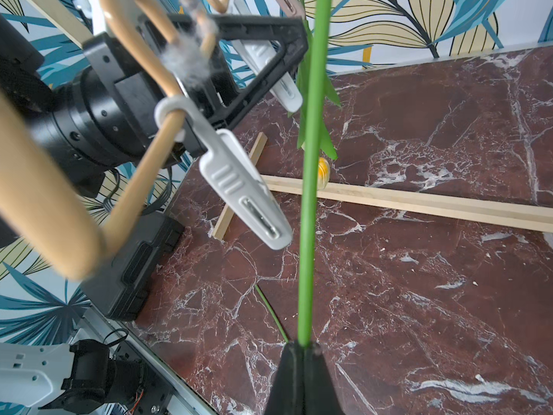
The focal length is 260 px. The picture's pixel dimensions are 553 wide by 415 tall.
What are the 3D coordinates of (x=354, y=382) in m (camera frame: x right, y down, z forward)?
(0.106, 0.219, 0.336)

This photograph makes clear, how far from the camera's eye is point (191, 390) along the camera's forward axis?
0.467m

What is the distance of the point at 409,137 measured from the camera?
1.505 ft

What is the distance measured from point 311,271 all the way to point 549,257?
380 mm

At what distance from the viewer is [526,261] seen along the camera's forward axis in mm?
293

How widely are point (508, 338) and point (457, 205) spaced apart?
15.5cm

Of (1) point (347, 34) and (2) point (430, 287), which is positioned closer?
(2) point (430, 287)

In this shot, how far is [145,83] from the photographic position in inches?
5.32

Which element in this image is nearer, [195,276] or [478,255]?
[478,255]

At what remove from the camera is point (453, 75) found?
467mm

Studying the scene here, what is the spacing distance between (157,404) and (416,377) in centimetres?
43.6

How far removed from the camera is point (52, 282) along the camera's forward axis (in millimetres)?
676

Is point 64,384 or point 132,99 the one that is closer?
point 132,99

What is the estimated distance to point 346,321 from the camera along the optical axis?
37.6 centimetres

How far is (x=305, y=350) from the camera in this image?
0.285 ft

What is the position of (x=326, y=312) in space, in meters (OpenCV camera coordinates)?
(0.080, 0.153, 0.398)

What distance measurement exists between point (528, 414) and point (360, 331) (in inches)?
7.27
